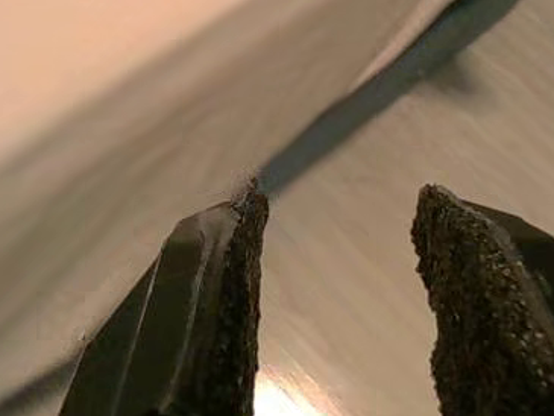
The point at <228, 313>: less than 3 centimeters from camera? Return a boolean.
Answer:
false
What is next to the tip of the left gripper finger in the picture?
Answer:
A dark grey diagonal strip runs up and to the right from beside the left finger's tip.
How much further from the camera does the point located at <522, 126> appear to be than the point at <97, 138>?
Answer:
My estimate is 45.7 centimeters.
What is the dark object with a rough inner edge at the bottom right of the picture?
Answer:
A gripper finger
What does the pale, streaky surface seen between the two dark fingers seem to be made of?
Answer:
It looks like light wood or a wood-look material.
